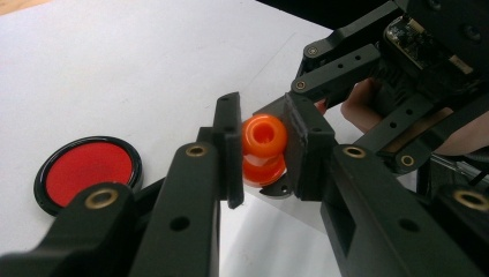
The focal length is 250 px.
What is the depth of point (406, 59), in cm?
12.1
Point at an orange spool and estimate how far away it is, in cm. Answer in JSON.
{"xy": [263, 129], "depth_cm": 10.4}
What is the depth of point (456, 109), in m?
0.119
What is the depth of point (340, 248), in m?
0.071
